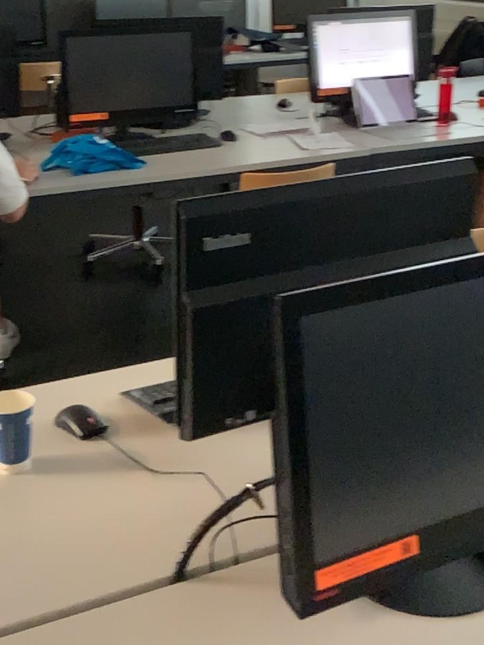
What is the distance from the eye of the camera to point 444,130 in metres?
4.43

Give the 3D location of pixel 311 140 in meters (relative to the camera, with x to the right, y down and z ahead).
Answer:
(0.29, -0.75, 4.27)

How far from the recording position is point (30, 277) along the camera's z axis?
4783mm

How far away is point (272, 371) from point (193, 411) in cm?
49

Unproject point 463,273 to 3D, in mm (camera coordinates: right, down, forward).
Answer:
(275, -62, 1300)

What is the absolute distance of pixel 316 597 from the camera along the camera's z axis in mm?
1304

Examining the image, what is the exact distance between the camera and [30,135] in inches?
177

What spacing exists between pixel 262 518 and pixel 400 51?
11.8ft

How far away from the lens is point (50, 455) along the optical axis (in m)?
1.78

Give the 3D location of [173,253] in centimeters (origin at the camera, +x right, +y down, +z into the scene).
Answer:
(-10, -10, 156)

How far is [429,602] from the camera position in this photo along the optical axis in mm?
1397

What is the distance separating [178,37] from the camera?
4598 millimetres

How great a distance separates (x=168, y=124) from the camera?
4.33 metres

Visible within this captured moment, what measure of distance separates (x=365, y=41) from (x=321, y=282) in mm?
3617

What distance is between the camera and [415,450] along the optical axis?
52.1 inches

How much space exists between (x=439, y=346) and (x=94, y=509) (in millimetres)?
625
